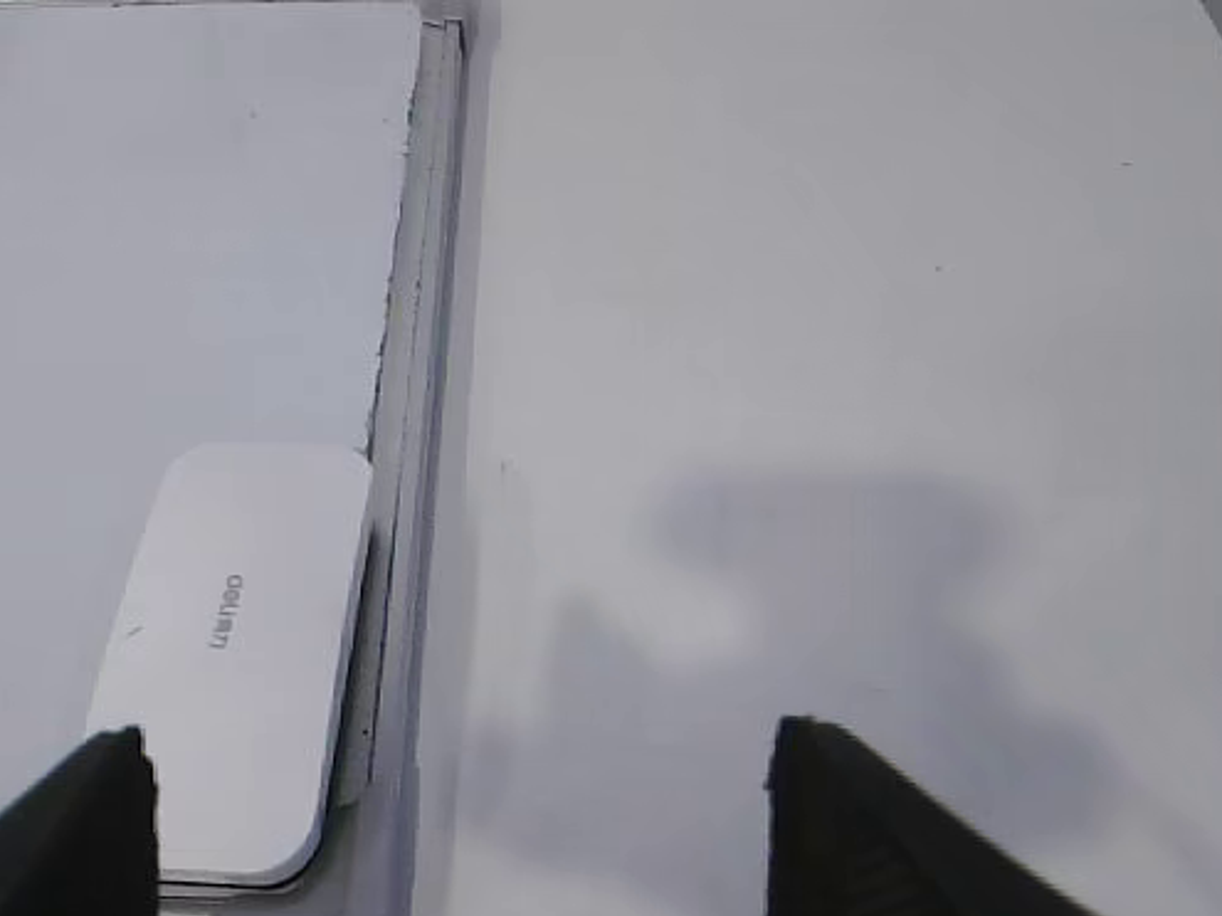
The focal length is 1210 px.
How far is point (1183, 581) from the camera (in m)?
0.36
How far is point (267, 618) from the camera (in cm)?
32.1
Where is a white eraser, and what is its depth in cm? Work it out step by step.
Location: (228, 648)
Opposite edges: (108, 641), (345, 677)
Size in the image = √((345 − 108)² + (677 − 641)²) = 240 px
Real size ≈ 6.4 cm
Distance from the camera = focal length × real size ÷ size in the image = 1210 × 6.4 ÷ 240 = 32.3 cm
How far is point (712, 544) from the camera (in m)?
0.38
